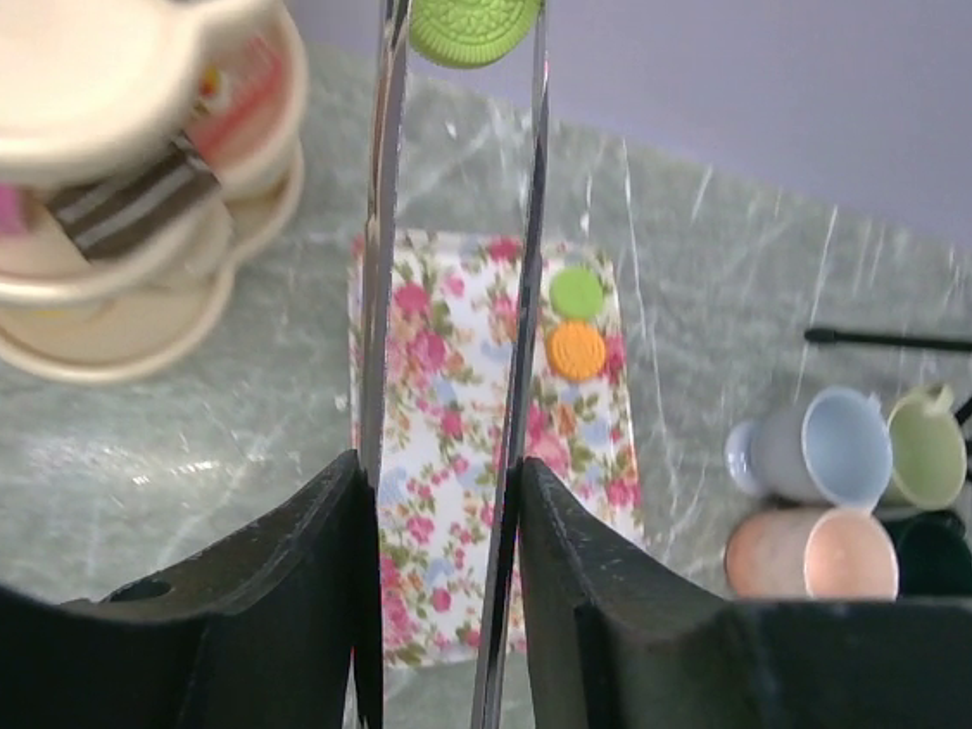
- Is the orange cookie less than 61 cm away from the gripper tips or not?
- Yes
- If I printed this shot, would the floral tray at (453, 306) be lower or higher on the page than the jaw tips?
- Higher
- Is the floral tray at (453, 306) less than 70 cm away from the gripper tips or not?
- Yes
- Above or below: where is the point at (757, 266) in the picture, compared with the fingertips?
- Above
